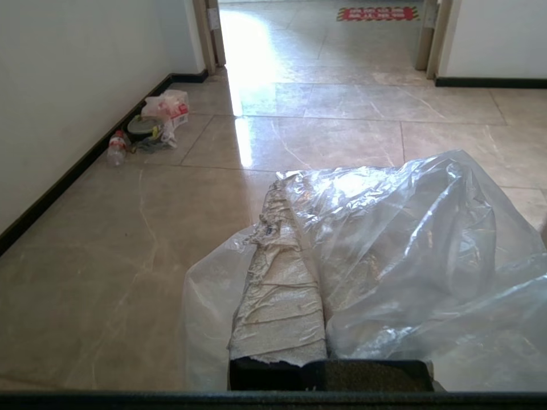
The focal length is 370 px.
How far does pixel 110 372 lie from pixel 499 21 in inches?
74.38

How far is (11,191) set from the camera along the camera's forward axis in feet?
3.64

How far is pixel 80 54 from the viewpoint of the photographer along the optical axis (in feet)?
4.41

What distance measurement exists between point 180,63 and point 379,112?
1063 millimetres

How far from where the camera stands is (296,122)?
1.57 meters

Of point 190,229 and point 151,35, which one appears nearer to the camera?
point 190,229

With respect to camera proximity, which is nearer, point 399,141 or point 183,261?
point 183,261

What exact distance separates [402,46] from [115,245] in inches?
79.28

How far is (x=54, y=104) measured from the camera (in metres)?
1.25

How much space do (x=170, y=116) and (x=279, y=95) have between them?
540 millimetres

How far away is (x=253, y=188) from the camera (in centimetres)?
124.6

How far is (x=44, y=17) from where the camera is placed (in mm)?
1176

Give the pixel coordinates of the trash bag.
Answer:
(423, 239)

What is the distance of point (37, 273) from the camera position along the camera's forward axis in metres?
1.02

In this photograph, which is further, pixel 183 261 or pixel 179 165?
pixel 179 165

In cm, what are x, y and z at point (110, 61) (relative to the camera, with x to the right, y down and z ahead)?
(-66.7, -58.6, 150.1)

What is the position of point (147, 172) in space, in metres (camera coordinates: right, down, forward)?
(-0.465, -0.118, 1.356)

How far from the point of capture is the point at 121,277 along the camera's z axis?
3.227 ft
